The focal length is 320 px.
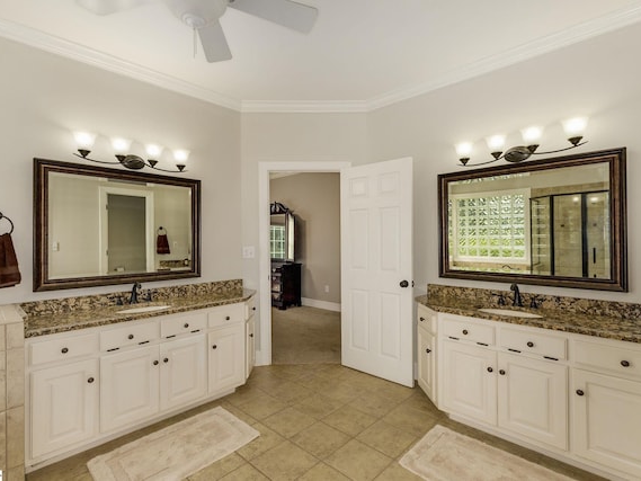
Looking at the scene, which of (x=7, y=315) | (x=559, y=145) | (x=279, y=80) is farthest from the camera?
(x=279, y=80)

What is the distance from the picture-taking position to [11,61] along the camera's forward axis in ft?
7.99

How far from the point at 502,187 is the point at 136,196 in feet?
10.7

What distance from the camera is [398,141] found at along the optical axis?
3.47 metres

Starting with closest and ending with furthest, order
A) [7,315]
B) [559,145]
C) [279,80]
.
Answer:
[7,315], [559,145], [279,80]

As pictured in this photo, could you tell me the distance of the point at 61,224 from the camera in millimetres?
2582

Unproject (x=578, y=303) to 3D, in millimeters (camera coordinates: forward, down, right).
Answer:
(2378, 474, 1943)

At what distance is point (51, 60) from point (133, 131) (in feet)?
2.31

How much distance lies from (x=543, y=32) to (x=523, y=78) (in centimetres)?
34

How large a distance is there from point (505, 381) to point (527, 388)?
140 mm

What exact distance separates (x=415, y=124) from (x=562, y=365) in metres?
2.47

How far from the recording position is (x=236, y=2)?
1.79 meters

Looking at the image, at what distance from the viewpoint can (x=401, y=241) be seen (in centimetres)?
313

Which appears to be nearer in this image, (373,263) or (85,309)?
(85,309)

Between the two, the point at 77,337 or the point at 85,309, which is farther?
the point at 85,309

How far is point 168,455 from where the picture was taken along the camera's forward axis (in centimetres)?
222

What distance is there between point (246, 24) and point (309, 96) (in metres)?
1.25

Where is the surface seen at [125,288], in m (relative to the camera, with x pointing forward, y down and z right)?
(2.93, 0.43, -1.72)

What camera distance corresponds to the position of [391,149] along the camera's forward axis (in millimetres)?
3528

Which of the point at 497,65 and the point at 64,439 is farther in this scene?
the point at 497,65

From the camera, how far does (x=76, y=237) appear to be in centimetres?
265

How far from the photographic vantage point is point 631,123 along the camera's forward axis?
219 cm

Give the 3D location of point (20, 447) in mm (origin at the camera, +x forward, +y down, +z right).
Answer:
(1930, 1198, -1728)
